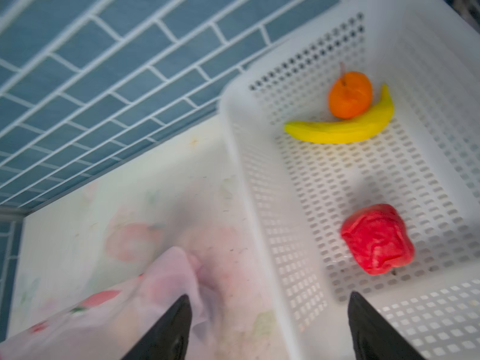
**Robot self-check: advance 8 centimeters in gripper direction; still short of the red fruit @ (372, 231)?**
yep

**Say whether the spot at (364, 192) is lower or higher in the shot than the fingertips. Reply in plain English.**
In the shot, the spot at (364, 192) appears higher than the fingertips.

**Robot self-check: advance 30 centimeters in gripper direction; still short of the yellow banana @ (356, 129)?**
nope

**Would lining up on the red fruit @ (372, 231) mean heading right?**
yep

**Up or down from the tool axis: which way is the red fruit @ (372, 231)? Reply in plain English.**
For pointing at the red fruit @ (372, 231), the required vertical shift in the gripper's frame is down.

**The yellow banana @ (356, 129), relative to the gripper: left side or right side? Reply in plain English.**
To reach the yellow banana @ (356, 129), the hand has to go right.

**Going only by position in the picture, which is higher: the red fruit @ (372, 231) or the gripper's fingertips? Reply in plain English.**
In the picture, the red fruit @ (372, 231) appears higher than the gripper's fingertips.

